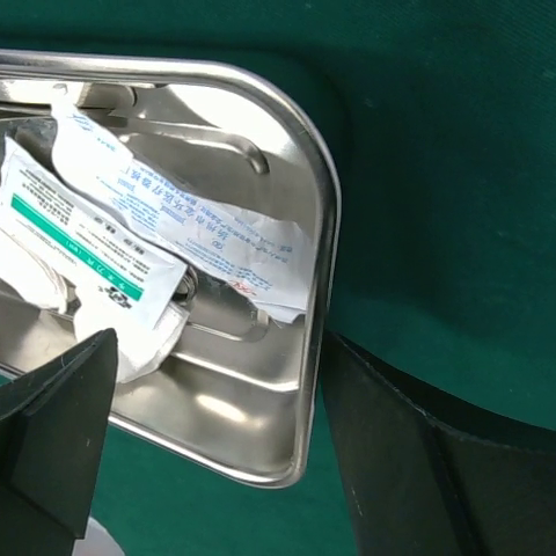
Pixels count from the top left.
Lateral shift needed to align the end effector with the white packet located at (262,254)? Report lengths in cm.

right: 1.5 cm

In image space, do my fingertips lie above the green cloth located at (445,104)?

no

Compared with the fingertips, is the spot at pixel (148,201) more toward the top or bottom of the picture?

top

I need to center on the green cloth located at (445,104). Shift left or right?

right

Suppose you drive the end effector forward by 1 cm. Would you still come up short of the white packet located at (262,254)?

yes

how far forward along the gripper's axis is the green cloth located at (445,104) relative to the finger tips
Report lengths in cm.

2.8 cm

